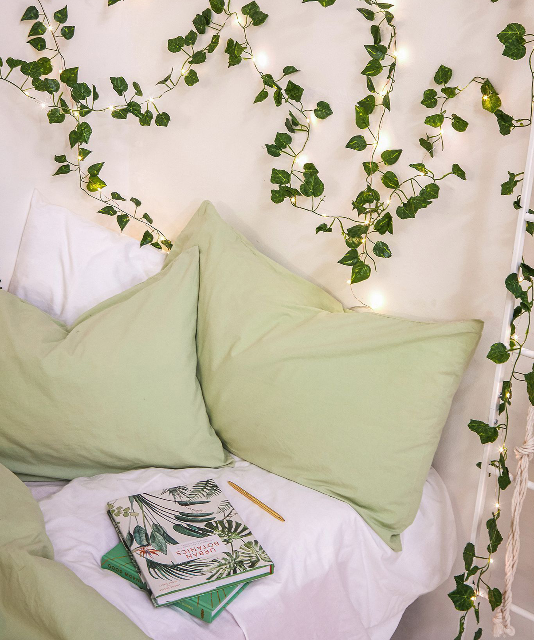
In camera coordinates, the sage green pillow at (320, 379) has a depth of 1.79 m.
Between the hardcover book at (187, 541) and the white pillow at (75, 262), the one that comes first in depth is the hardcover book.
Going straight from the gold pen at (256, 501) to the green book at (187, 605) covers 0.30 m.
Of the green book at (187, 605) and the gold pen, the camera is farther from the gold pen.
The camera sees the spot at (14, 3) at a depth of 2.19 m.
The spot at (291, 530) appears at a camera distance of 1.65 m.
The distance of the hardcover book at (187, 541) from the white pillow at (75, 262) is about 0.87 m.
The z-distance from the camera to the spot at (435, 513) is 1.89 m.
